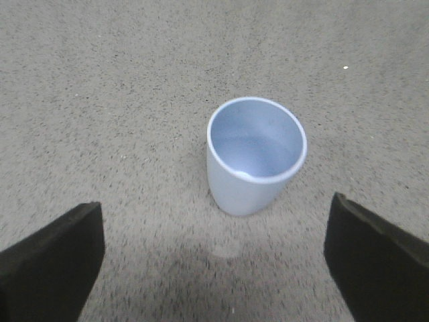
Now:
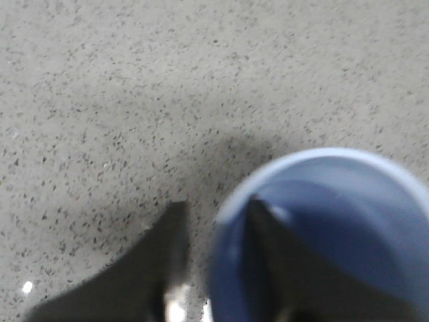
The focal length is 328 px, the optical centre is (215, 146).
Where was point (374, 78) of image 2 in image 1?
[298, 116]
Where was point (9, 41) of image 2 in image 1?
[94, 100]
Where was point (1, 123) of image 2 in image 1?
[89, 139]
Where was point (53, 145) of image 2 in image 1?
[117, 150]
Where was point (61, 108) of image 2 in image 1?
[121, 131]
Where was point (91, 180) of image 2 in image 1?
[137, 167]
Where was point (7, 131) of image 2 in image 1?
[91, 143]
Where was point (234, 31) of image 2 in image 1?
[217, 94]
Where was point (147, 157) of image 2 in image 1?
[169, 156]
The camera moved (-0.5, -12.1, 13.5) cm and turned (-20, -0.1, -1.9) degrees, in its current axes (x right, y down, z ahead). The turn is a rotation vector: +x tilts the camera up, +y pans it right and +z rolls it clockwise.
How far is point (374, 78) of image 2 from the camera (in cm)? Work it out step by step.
Match in image 1: (298, 116)
Lens distortion: small
With the camera's turn undone = (298, 116) rotated by (20, 0.1, 1.9) degrees = (310, -5)
Shift in y = -5 − 78 = -83 px
Pixels from centre = -5 − 146 = -151 px
Depth = (focal length × move down − pixels from centre × move ahead) / shift = (328 × (-12.1) − (-151) × 13.5) / (-83) = (-3968.8 − (-2038.5)) / (-83) = -1930.3 / (-83) = 23.3 cm
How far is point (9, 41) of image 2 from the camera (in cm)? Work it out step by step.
Match in image 1: (94, 100)
Lens distortion: small
With the camera's turn undone = (94, 100) rotated by (20, 0.1, 1.9) degrees = (84, -33)
Shift in x = 84 − 9 = 75 px
Pixels from centre = 84 − 215 = -131 px
Depth = (focal length × move right − pixels from centre × move ahead) / shift = (328 × (-0.5) − (-131) × 13.5) / 75 = (-164 − (-1768.5)) / 75 = 1604.5 / 75 = 21.4 cm
